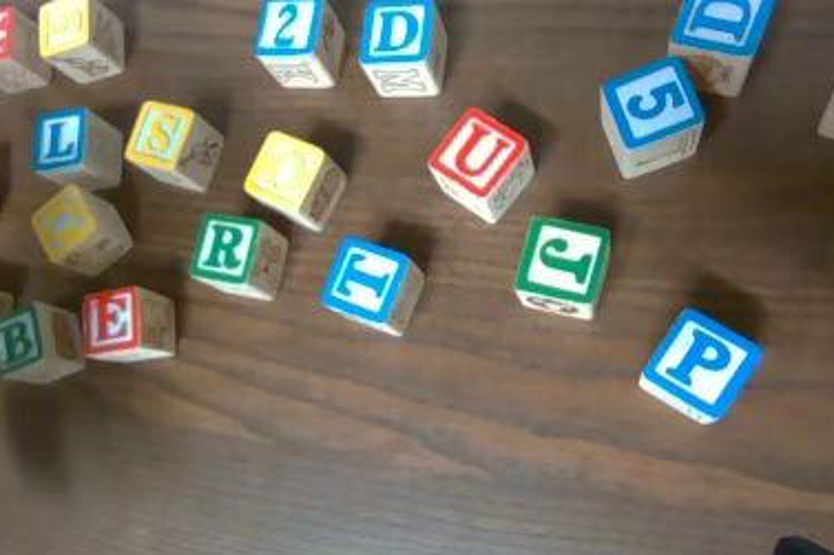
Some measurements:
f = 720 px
To grasp the yellow-faced cube at pixel 297,182, the gripper must open about 4.1cm.
The width of the red-faced cube at pixel 483,171 is 3.6cm.
